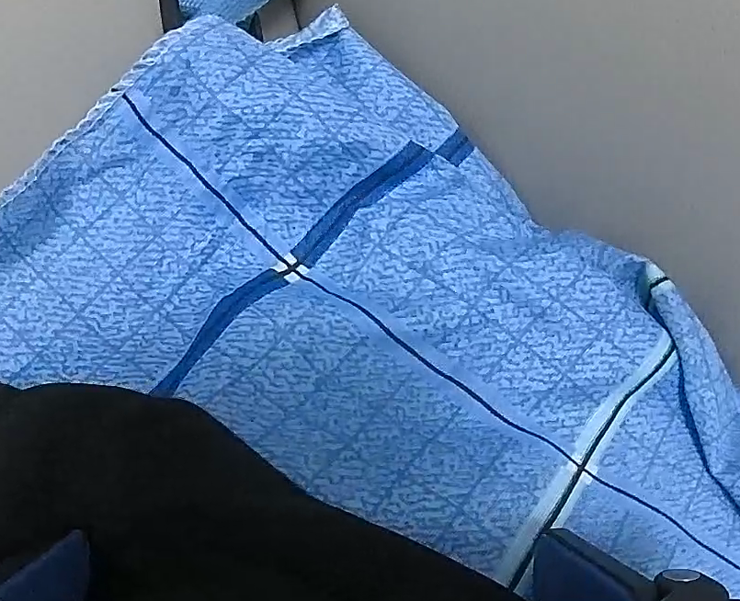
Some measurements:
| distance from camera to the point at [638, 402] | 19.4 centimeters |
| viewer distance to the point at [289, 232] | 20.6 centimeters |
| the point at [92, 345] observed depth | 17.5 centimeters |
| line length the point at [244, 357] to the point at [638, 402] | 11.5 centimeters |
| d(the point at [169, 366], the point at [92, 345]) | 2.2 centimeters |
